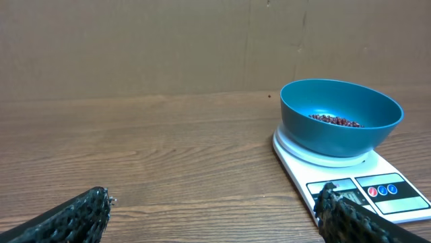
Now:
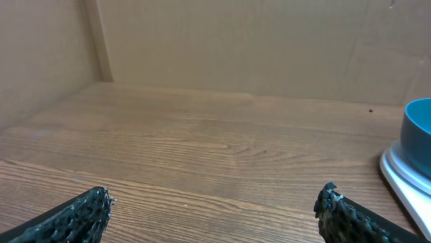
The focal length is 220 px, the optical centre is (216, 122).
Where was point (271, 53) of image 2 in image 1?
[174, 53]
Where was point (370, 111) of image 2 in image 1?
[269, 96]
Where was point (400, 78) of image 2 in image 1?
[287, 65]
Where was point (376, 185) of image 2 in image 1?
[271, 161]
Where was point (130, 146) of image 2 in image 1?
[17, 174]
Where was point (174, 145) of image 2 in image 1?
[75, 162]
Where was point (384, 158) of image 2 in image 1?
[274, 137]
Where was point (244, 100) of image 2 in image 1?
[156, 102]
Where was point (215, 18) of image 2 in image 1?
[109, 20]
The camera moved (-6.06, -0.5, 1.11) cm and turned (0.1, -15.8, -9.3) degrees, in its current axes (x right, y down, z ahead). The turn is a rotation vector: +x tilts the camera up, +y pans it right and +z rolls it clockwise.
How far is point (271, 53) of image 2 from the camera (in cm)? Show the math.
Match in image 1: (174, 53)
Lens distortion: small
Without the rotation = (174, 53) rotated by (-0.1, 15.8, 9.3) degrees = (247, 53)
Parallax in x = 247 − 271 = -24 px
Pixels from centre = 247 − 216 = 31 px
Depth = (focal length × move right − pixels from centre × move ahead) ÷ parallax = (220 × (-6.06) − 31 × 1.11) ÷ (-24) = (-1333.2 − 34.41) ÷ (-24) = -1367.61 ÷ (-24) = 57.0 cm
